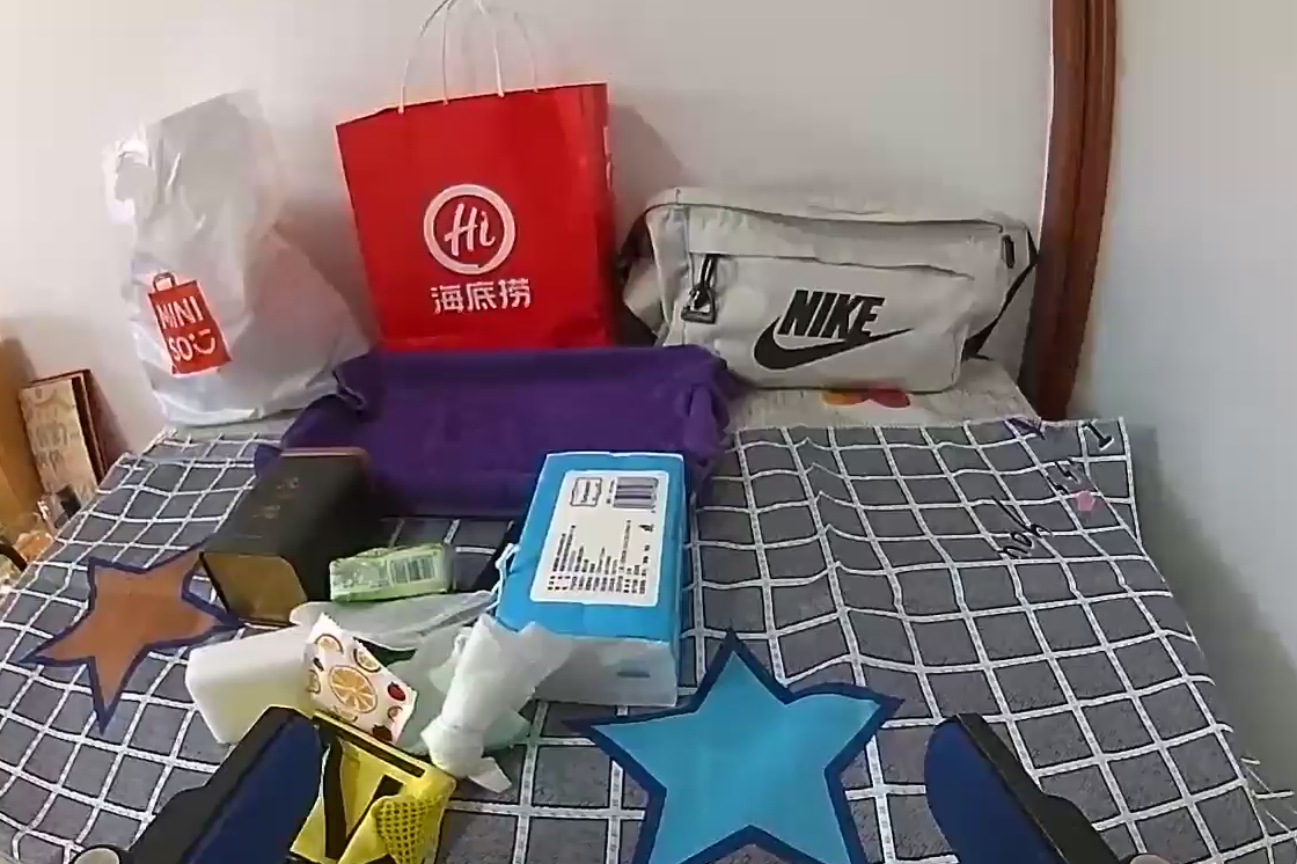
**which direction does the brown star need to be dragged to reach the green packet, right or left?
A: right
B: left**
A

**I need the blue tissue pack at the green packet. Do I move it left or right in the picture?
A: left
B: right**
A

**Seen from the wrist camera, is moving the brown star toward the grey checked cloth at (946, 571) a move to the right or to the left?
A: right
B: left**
A

